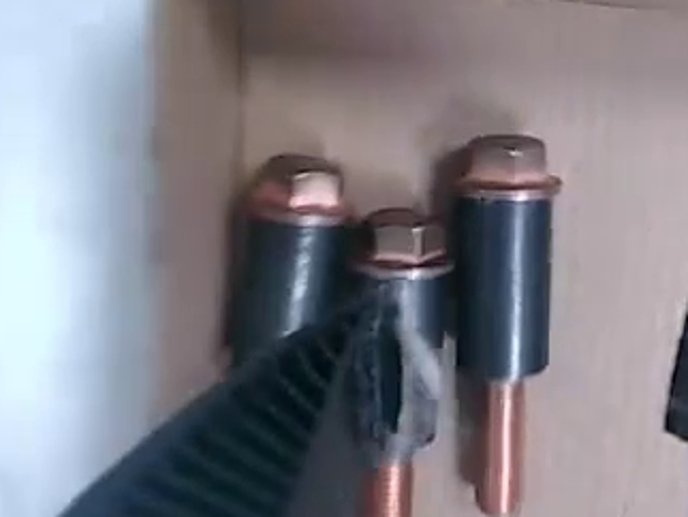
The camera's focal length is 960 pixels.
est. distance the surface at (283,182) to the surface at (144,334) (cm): 4.9
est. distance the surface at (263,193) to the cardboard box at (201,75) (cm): 2.5
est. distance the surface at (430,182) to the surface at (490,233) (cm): 2.1
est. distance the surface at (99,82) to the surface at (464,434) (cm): 10.0
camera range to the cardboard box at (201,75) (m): 0.161
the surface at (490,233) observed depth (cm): 17.1
